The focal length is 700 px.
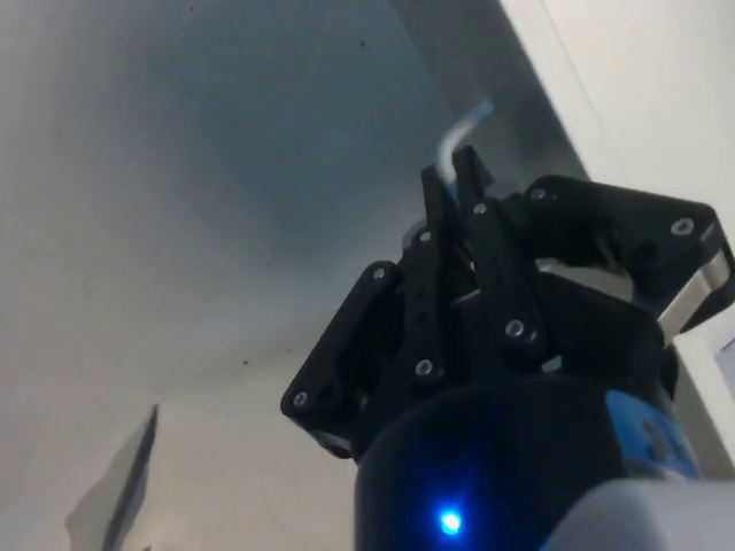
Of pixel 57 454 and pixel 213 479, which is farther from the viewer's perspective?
pixel 213 479

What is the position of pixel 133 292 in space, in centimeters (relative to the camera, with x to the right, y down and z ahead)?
(-16.5, 0.3, 49.0)

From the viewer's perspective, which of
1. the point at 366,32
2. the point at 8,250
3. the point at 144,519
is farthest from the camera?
the point at 144,519

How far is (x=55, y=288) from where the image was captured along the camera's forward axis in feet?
1.55

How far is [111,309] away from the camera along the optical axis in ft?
1.60

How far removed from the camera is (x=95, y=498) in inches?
20.47

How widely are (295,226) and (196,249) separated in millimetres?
73

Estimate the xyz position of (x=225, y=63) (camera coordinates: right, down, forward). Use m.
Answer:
(-0.097, -0.151, 0.472)

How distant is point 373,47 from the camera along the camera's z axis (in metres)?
0.50

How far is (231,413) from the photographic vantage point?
54.0 centimetres

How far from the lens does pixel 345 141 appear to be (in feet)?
1.69

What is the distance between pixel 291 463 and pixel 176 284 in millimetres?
178

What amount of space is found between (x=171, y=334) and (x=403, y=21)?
0.921 ft

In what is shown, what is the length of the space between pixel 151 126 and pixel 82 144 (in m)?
0.04

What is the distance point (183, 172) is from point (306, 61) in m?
0.12

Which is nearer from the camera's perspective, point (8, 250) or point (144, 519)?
point (8, 250)

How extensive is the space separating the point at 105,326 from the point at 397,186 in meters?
0.24

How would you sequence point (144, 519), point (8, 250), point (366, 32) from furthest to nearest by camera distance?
point (144, 519) > point (366, 32) > point (8, 250)

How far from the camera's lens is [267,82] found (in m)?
0.48

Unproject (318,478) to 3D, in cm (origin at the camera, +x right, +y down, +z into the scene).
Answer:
(-4.3, 15.8, 58.2)

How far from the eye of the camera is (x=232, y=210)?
499 mm

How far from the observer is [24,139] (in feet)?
1.45

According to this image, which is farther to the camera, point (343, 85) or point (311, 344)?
point (311, 344)
